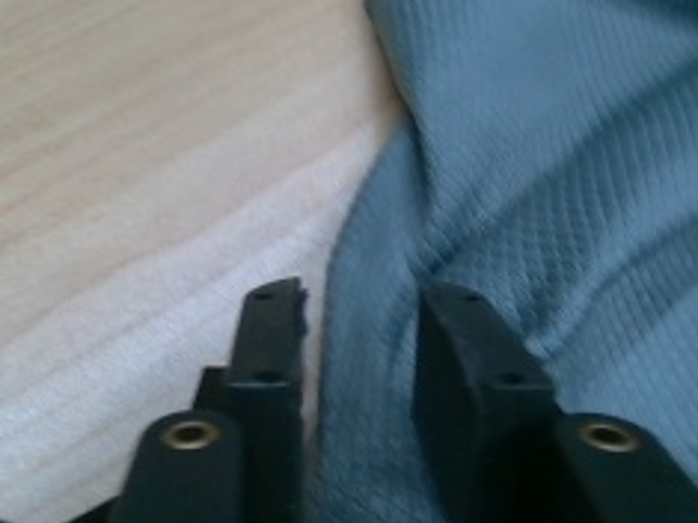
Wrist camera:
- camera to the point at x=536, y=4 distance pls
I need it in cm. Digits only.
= 18.3
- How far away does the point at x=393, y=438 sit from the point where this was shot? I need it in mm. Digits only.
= 102
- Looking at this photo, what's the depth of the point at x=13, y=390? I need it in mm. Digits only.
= 119
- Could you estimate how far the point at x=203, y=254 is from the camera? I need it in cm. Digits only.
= 13.9
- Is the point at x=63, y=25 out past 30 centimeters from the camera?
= No
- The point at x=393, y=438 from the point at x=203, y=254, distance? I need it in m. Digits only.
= 0.061
